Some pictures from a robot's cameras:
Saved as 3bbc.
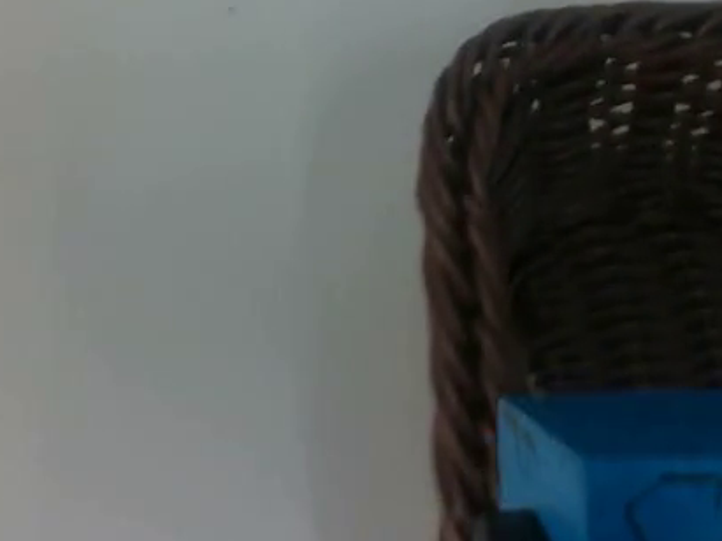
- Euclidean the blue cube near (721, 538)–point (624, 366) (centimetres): 20
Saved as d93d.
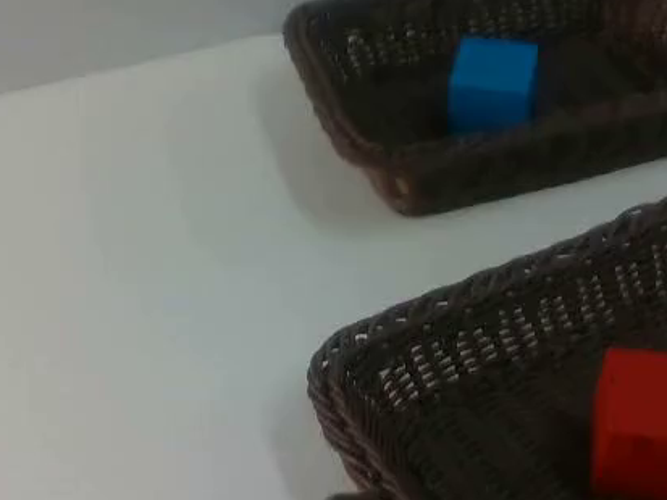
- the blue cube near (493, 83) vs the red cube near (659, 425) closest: red cube
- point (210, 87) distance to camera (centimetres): 75
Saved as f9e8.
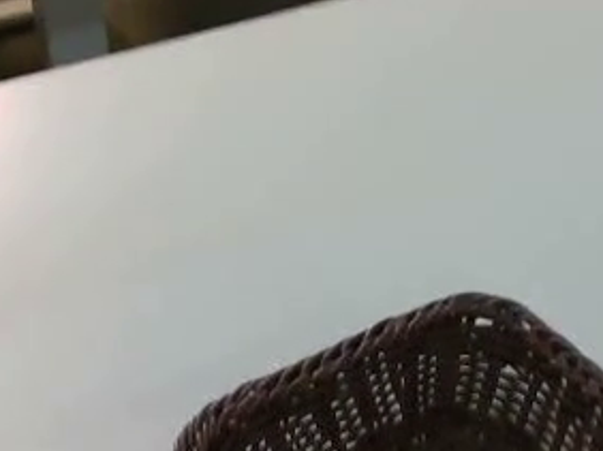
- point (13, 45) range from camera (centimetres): 248
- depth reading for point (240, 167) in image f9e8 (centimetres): 83
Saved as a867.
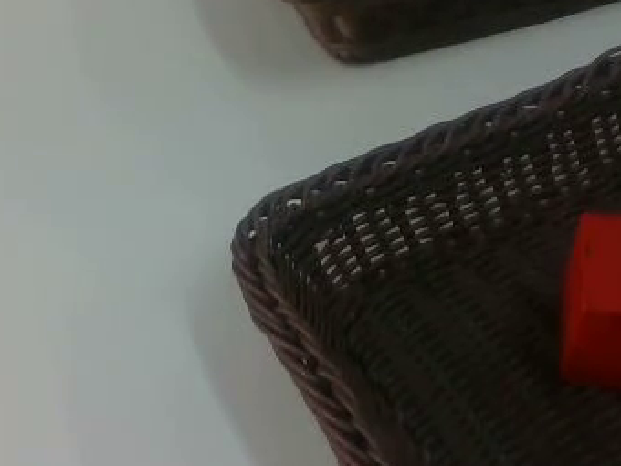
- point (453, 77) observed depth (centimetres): 59
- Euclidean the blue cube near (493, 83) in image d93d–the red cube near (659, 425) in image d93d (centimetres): 26
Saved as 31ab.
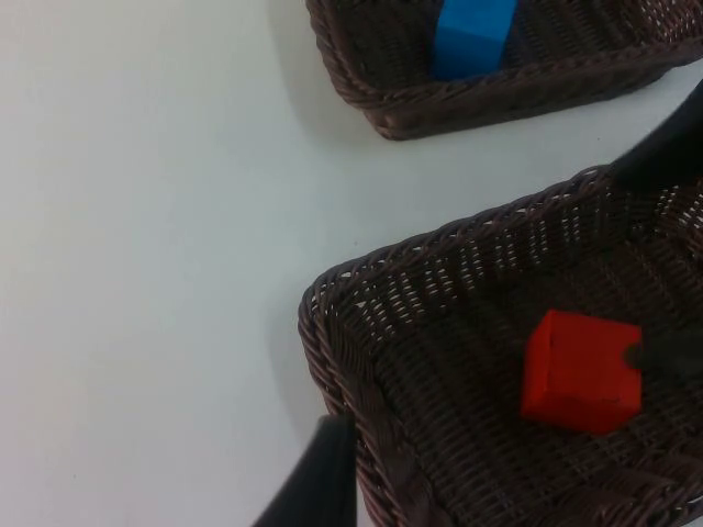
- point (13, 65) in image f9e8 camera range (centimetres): 242
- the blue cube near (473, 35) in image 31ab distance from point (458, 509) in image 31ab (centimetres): 31
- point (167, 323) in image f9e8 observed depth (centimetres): 71
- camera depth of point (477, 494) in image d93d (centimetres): 46
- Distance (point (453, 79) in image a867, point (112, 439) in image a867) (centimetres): 26
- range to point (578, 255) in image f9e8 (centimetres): 75
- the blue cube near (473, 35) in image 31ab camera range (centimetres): 47
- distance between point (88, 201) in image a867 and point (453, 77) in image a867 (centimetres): 20
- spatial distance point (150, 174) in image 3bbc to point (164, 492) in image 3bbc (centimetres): 9
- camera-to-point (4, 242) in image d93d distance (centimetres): 64
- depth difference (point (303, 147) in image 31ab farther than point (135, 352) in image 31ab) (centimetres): 8
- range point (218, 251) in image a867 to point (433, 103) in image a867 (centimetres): 14
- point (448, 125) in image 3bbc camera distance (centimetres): 25
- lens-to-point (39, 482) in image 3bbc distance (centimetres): 28
